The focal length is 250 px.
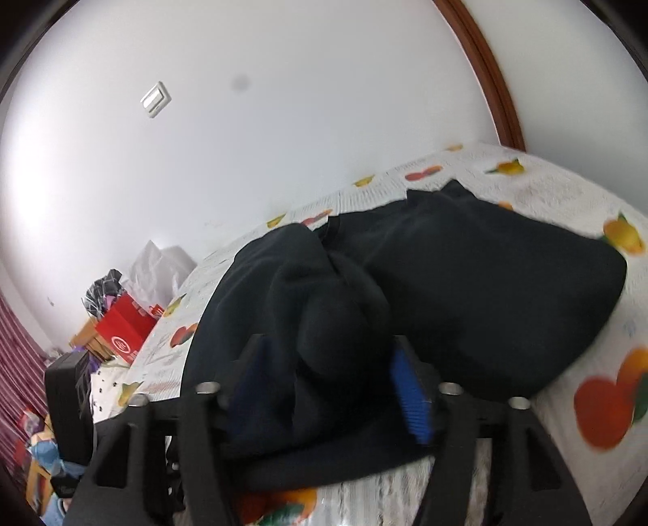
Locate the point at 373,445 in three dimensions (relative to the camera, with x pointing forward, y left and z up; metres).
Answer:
(0.124, -0.025, -0.100)

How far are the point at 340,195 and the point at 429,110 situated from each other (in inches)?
12.44

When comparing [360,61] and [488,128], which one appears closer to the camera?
[360,61]

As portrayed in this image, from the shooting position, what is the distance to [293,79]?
453mm

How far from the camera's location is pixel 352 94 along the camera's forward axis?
472 mm

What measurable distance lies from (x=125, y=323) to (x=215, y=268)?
433 mm

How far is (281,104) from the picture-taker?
0.489 metres

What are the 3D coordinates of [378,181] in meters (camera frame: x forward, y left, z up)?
(0.537, -0.105, 0.216)

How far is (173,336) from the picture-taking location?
0.411 meters

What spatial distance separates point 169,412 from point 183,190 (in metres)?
0.731

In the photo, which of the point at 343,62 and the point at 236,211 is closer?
the point at 343,62

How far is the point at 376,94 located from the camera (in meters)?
0.469

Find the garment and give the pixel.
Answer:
(340,324)

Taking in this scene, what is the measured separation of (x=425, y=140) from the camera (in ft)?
1.718

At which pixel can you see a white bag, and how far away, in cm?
(158, 271), 65.6 cm

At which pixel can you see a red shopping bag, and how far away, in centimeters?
(126, 328), 62.8 centimeters

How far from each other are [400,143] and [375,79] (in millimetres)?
174

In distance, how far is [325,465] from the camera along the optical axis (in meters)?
0.125

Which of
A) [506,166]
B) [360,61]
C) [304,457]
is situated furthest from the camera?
[360,61]

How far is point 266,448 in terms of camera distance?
0.434 ft
